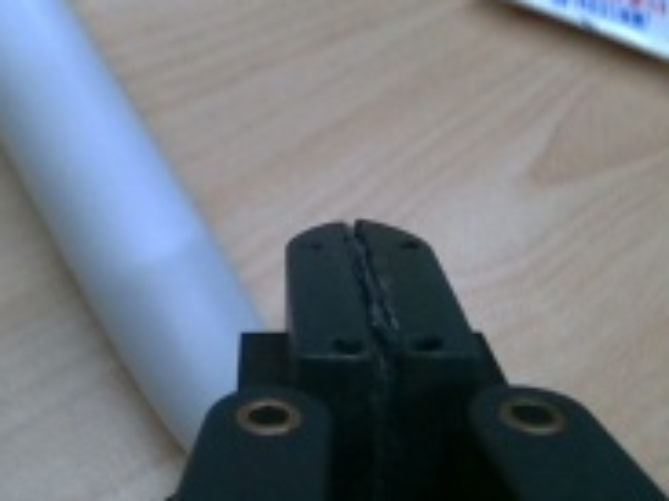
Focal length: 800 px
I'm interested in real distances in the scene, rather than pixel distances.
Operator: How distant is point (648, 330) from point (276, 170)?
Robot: They're about 8.6cm apart.
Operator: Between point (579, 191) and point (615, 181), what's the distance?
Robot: Around 1.1cm, point to point.
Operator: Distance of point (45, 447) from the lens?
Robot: It's 13.1cm away.
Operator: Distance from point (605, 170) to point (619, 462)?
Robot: I'd say 13.6cm.
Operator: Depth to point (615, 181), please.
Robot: Looks like 19.2cm.
